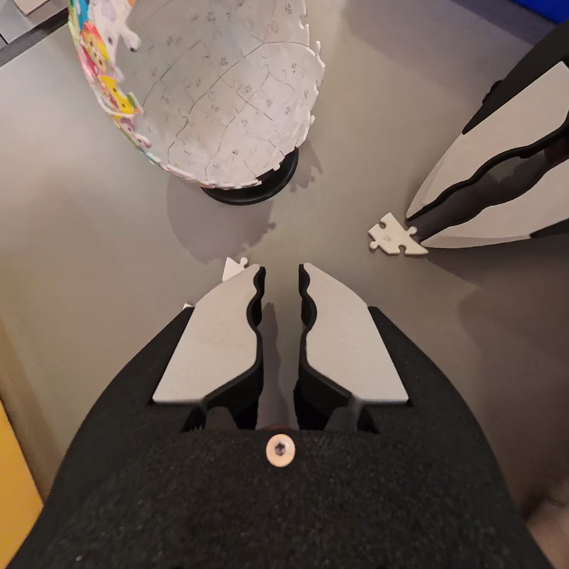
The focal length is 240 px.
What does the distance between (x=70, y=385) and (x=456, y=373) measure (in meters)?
0.269

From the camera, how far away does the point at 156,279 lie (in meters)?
0.187

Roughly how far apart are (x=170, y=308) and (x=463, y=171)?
21.4 cm

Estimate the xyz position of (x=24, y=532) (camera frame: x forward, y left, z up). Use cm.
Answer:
(14.0, 15.2, -14.5)

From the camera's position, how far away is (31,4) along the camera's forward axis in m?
0.265

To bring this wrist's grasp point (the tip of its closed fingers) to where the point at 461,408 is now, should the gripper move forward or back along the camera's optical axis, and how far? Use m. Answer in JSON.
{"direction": "back", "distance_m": 0.083}

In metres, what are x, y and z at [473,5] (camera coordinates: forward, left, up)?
(0.222, -0.176, 0.260)

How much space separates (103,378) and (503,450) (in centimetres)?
26.7

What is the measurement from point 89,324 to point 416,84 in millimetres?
336

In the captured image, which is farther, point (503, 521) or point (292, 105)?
point (292, 105)

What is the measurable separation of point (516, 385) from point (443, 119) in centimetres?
20.8

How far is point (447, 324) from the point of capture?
0.163 m

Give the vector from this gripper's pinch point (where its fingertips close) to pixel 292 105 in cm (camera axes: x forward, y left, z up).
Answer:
(3.7, -0.7, 12.6)

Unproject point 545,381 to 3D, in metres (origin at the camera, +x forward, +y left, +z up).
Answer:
(0.150, -0.164, -0.061)

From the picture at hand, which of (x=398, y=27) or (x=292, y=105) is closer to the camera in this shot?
(x=292, y=105)

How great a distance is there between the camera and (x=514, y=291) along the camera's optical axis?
0.538ft

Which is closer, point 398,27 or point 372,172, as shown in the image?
point 372,172

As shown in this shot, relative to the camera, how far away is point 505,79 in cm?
12.2

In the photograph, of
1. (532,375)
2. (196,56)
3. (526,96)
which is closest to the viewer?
(526,96)

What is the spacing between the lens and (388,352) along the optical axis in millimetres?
75

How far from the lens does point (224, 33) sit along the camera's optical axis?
0.556ft

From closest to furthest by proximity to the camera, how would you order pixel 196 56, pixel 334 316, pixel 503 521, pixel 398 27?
pixel 503 521 < pixel 334 316 < pixel 196 56 < pixel 398 27

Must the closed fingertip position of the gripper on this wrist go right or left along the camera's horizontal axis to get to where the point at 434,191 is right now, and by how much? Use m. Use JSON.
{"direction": "right", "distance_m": 0.098}

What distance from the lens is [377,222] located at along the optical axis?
183 millimetres

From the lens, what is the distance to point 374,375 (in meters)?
0.068

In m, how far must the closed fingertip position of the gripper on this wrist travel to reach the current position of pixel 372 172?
0.119

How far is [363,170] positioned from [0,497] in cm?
32.1
